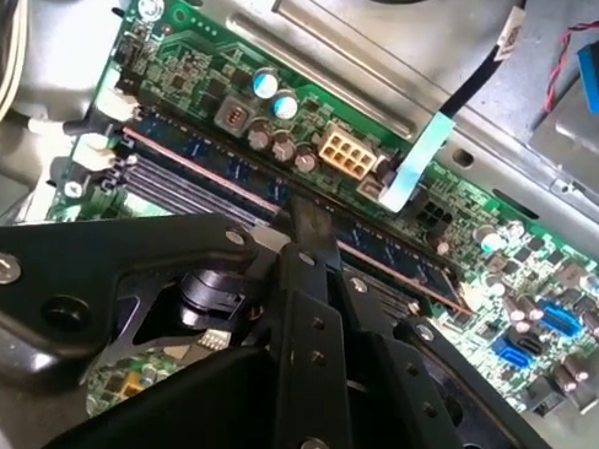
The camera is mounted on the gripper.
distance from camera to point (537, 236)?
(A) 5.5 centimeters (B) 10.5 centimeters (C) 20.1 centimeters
C
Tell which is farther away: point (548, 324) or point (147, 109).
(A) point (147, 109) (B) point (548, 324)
B
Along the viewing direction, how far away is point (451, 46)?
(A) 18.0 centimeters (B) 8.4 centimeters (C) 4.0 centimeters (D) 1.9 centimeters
A
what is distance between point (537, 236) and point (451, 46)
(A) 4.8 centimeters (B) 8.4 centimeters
B
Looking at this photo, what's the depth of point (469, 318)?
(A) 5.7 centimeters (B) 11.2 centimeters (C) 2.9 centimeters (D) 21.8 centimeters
D
